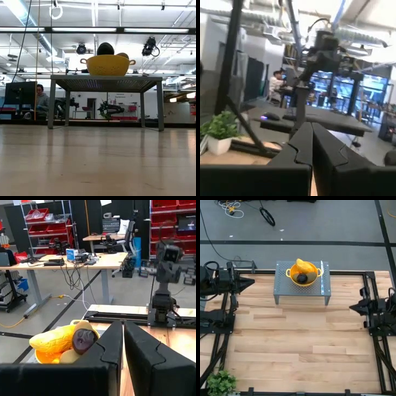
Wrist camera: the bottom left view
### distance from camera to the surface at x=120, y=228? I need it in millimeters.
~4672 millimeters

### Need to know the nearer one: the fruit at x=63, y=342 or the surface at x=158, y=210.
The fruit at x=63, y=342

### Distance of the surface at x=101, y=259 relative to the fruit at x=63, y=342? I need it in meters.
~2.072 meters

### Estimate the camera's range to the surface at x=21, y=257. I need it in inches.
~102.8 inches

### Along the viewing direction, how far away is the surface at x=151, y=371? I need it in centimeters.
~6.0 centimeters

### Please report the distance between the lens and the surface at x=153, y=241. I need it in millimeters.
~4305 millimeters

